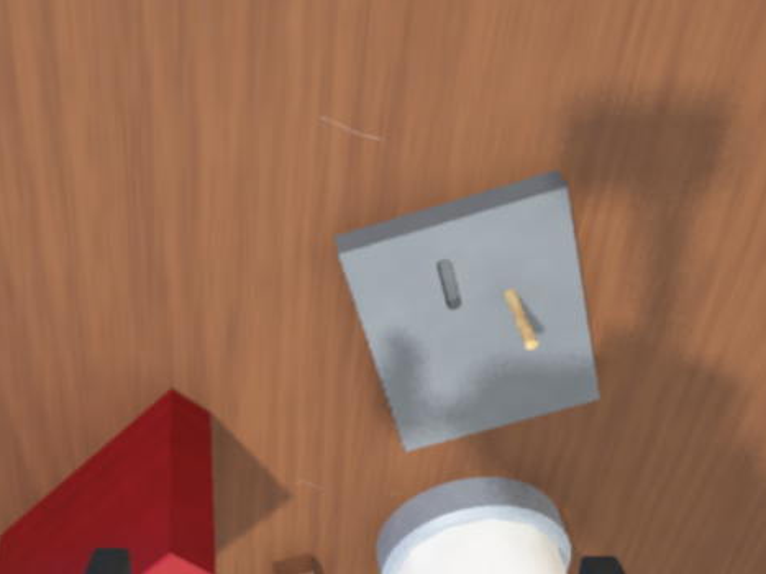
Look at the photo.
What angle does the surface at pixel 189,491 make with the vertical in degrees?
0
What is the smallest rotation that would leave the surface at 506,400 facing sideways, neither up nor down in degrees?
90
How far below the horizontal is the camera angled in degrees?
52
